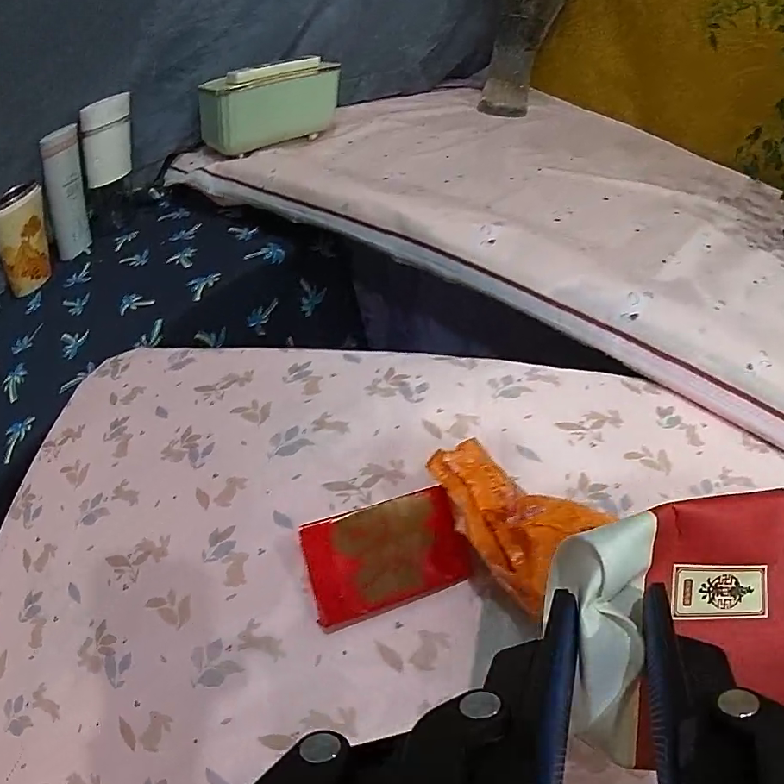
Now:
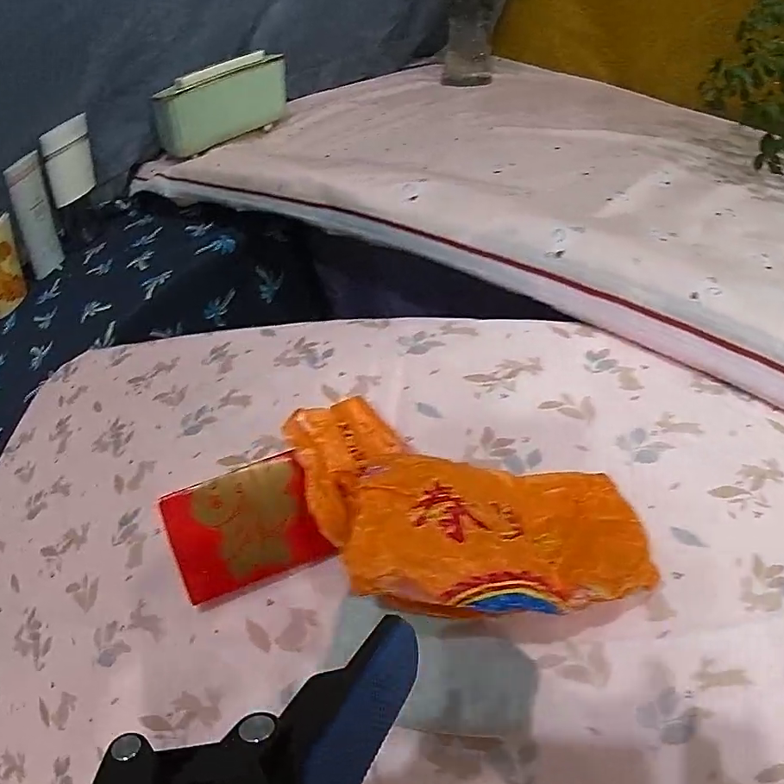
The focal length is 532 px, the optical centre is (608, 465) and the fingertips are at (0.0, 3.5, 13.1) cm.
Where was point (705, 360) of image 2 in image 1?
[754, 423]
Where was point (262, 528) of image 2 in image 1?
[399, 557]
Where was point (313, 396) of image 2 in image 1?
[416, 430]
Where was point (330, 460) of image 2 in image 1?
[480, 500]
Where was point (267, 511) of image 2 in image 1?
[406, 542]
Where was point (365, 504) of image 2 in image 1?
[538, 539]
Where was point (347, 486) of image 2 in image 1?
[492, 522]
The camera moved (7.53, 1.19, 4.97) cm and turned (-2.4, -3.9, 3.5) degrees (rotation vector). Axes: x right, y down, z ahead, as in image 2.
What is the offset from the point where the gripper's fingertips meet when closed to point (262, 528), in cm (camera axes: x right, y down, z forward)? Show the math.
In image 1: (399, 557)
Lens distortion: too large to triangulate
Estimated depth ~ 20.5 cm
Right of the camera ~ -15.8 cm
Down from the camera ~ 2.9 cm
From the fingertips = (right, down, depth) - fingertips = (-15.8, 2.9, 20.5) - (0.0, 3.5, 13.1) = (-15.8, -0.6, 7.4) cm
Is that point where the fingertips would close? no
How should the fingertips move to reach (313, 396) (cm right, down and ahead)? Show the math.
In image 1: (416, 430)
Lens distortion: too large to triangulate
Estimated depth ~ 28.8 cm
Right of the camera ~ -18.0 cm
Down from the camera ~ -4.2 cm
From the fingertips = (right, down, depth) - fingertips = (-18.0, -4.2, 28.8) - (0.0, 3.5, 13.1) = (-18.0, -7.7, 15.7) cm
Is that point where the fingertips would close? no
